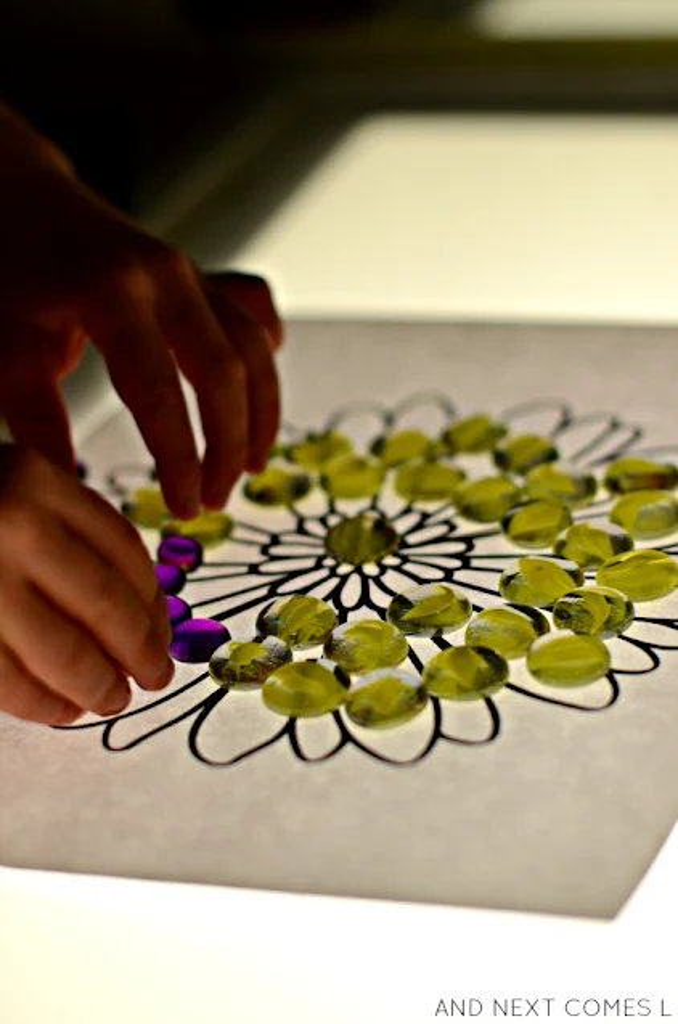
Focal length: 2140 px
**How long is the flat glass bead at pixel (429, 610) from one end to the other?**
2 cm.

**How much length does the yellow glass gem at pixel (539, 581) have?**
2 cm, roughly.

